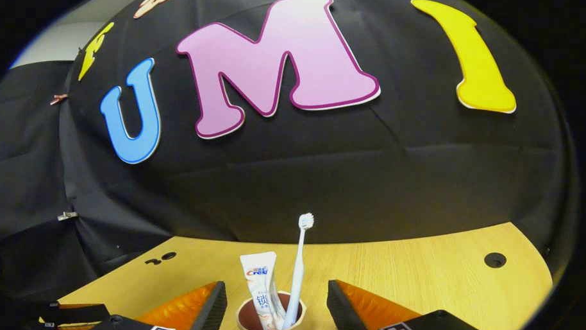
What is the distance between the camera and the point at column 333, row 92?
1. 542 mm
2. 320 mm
2
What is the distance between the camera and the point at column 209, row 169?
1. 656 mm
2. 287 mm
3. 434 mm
3
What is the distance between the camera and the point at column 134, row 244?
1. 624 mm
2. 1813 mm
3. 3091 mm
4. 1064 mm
1
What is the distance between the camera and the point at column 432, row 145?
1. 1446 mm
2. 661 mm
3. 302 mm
3
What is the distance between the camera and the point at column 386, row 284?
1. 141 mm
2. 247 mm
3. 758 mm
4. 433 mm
2
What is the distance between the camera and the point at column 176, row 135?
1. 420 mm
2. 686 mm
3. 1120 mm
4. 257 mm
1
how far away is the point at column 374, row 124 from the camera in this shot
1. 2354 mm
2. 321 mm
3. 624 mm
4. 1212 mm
2
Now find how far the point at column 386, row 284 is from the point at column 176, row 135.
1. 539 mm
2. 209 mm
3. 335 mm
1
